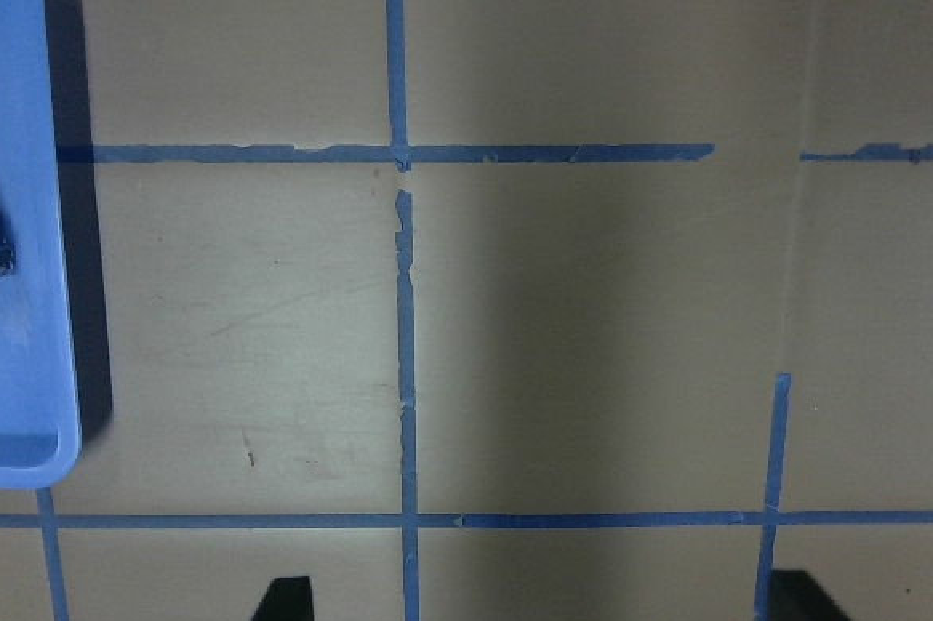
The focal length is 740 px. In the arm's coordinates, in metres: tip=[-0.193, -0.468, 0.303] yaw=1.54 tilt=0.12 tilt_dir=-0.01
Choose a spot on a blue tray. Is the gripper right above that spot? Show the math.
Blue tray: pixel (18, 384)
Going straight down, the gripper lands at: (495, 303)
Offset right in the picture ~ -0.302 m
Offset up in the picture ~ -0.050 m
Picture right, in the arm's axes = (cos(yaw), sin(yaw)) = (cos(1.54), sin(1.54)) = (0.031, 1.000)
Picture up, in the arm's axes = (-sin(yaw), cos(yaw)) = (-1.000, 0.031)
Move = offset right * picture right + offset up * picture up = -0.302 * (0.031, 1.000) + (-0.050) * (-1.000, 0.031) = (0.041, -0.304) m
Goal = tip + move = (-0.193, -0.468) + (0.041, -0.304) = (-0.152, -0.772) m
Length of the move = sqrt(0.041**2 + (-0.304)**2) = 0.307 m
Lined up (within 0.02 m)? 0.307 >= 0.02, so no
